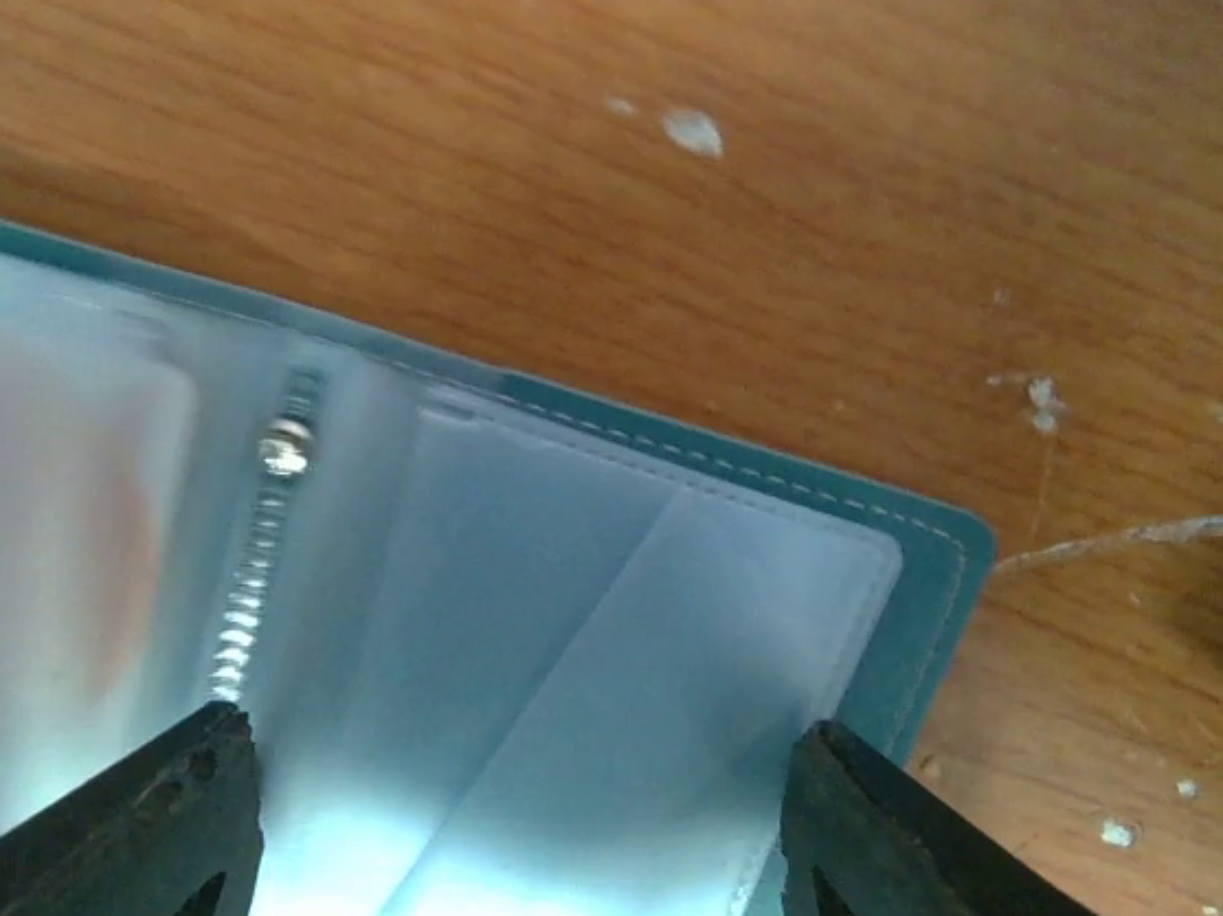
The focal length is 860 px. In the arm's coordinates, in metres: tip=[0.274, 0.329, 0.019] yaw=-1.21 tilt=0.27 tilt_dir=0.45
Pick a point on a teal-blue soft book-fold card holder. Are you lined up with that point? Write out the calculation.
Teal-blue soft book-fold card holder: at (528, 624)
Spot straight below the gripper: (533, 735)
Offset right in the picture ≈ 0.000 m
Offset up in the picture ≈ 0.013 m
Picture right, in the arm's axes = (cos(yaw), sin(yaw)) = (cos(-1.21), sin(-1.21)) = (0.353, -0.936)
Picture up, in the arm's axes = (-sin(yaw), cos(yaw)) = (0.936, 0.353)
Move = offset right · picture right + offset up · picture up = 0.000 · (0.353, -0.936) + 0.013 · (0.936, 0.353) = (0.012, 0.005) m
Goal = tip + move = (0.274, 0.329) + (0.012, 0.005) = (0.286, 0.334) m
Length of the move = √(0.012² + 0.005²) = 0.013 m
Lined up (within 0.02 m)? 0.013 < 0.02, so yes
